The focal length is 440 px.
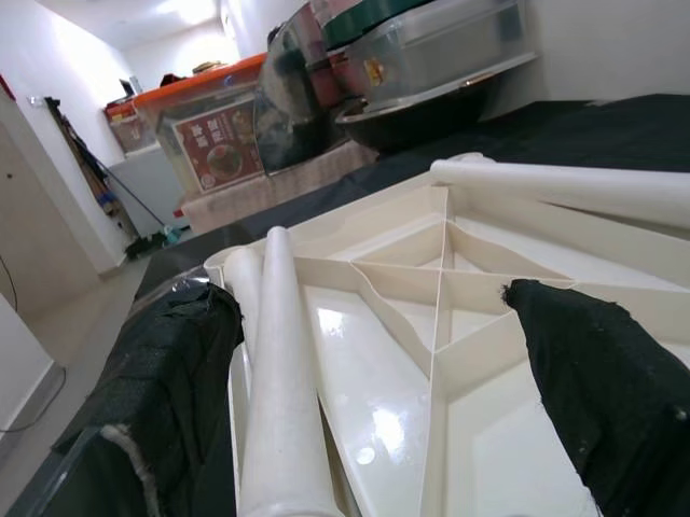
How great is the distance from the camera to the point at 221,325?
94 mm

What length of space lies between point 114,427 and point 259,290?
1.059 feet

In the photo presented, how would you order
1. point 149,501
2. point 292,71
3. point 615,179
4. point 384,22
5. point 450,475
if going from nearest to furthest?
point 149,501, point 450,475, point 615,179, point 384,22, point 292,71

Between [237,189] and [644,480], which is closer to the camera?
[644,480]

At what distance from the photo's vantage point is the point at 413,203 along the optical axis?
53.4 cm

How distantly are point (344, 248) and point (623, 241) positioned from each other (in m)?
0.28

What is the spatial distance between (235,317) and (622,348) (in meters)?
0.08

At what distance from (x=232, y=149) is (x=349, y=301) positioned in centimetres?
86.6

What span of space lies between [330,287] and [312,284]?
2.8 centimetres

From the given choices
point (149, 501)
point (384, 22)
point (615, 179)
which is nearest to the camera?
point (149, 501)

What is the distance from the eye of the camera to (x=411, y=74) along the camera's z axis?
80.6 centimetres

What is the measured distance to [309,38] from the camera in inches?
45.31

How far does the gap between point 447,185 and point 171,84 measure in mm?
845

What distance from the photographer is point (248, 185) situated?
1145 millimetres

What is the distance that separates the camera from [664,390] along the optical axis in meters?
0.06

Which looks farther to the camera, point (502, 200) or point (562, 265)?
point (502, 200)

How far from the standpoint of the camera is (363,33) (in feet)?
2.81

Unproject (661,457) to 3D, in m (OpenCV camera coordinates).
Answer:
(0.044, 0.028, 0.061)

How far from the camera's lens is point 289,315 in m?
0.30

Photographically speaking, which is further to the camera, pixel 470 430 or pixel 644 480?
pixel 470 430

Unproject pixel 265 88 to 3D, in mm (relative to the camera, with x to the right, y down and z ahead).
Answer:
(-207, -431, 1107)

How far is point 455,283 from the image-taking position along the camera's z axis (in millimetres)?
332

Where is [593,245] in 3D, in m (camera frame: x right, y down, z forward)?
(0.193, -0.011, 0.343)
